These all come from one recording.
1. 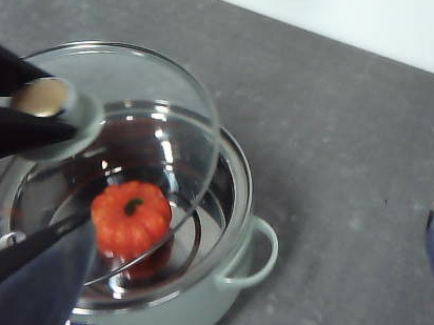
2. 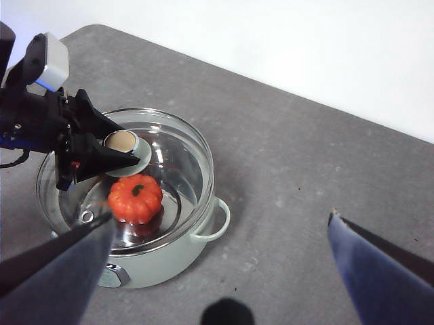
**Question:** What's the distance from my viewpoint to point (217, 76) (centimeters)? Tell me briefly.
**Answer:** Looks like 83.9 cm.

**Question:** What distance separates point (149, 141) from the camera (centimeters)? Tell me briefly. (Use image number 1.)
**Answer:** Approximately 53.9 cm.

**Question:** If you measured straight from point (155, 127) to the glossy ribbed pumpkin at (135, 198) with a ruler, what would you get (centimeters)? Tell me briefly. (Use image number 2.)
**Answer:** About 12.6 cm apart.

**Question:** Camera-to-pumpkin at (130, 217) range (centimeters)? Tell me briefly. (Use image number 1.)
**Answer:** It's about 47.1 cm away.

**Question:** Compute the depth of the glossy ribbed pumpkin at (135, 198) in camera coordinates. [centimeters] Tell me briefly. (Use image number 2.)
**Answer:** It's 45.6 cm away.

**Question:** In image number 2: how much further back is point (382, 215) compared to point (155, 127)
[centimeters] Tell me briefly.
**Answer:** Approximately 7.9 cm.

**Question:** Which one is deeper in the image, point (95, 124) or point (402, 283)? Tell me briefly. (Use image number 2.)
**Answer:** Point (95, 124) is the farther one.

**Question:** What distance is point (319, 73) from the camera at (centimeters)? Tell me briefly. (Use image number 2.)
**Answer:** It's about 74.8 cm away.

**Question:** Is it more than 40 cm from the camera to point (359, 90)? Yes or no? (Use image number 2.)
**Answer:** Yes

